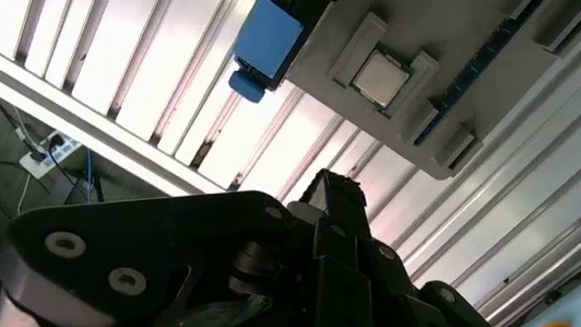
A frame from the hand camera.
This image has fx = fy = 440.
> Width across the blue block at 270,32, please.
around 2.1 cm
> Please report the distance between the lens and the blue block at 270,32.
around 18.0 cm
